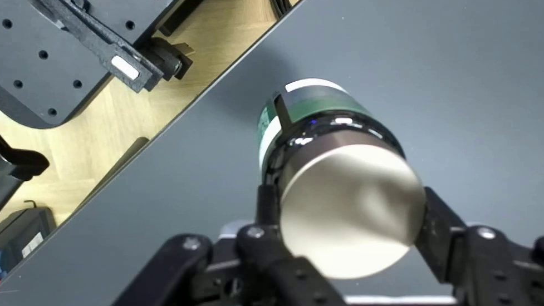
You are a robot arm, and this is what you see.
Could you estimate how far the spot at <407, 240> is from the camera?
15.0cm.
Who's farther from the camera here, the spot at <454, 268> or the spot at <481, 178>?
The spot at <481, 178>.
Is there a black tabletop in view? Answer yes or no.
Yes.
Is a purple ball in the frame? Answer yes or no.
No.
